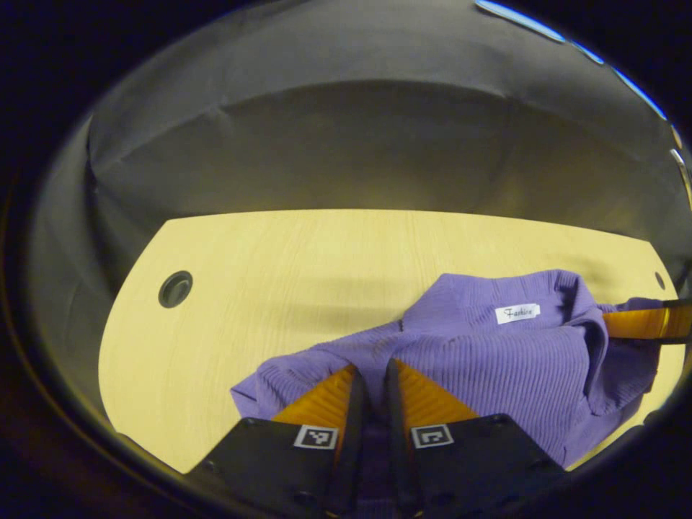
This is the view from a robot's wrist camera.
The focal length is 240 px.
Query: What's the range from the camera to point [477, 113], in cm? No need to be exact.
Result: 16
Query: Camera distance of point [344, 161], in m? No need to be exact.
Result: 0.25
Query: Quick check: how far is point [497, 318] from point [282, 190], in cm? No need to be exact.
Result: 30
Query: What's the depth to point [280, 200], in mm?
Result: 307
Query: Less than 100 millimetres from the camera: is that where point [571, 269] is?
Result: No
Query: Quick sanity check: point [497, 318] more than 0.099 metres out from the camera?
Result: Yes
